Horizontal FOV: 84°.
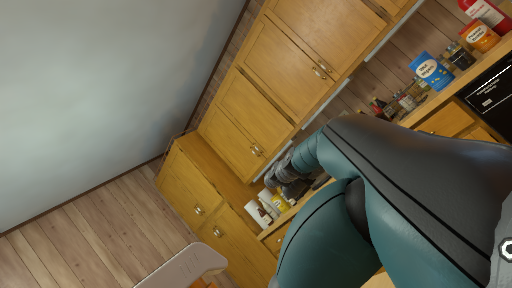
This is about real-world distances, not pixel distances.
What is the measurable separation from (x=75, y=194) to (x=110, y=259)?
751mm

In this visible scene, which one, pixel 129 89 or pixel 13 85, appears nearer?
pixel 13 85

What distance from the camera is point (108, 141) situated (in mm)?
2586

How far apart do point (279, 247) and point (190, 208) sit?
1138 mm

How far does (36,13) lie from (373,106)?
196.6cm

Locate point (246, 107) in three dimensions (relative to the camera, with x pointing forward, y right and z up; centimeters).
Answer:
(250.0, -8.3, 31.9)

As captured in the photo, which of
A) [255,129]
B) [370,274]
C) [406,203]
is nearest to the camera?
[406,203]

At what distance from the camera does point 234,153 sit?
9.232 ft

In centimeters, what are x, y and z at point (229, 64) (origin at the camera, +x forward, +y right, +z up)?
(282.9, -26.2, 78.6)

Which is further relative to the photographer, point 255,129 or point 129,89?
point 255,129

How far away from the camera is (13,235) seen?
2.51 metres

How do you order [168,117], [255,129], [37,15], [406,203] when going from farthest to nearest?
[168,117] → [255,129] → [37,15] → [406,203]

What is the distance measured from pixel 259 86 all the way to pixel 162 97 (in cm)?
95.9

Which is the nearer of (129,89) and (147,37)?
(147,37)

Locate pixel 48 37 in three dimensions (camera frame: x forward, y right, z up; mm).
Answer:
(1448, -1050, 539)

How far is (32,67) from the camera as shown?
1.51m

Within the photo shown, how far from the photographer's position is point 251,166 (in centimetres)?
274.5

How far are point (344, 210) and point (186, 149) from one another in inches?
111.59

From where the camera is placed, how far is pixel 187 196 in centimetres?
306.4

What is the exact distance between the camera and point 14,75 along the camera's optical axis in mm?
1472

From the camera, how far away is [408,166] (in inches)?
2.77

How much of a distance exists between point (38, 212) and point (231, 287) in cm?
204.2

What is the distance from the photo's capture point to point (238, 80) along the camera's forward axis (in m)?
2.44
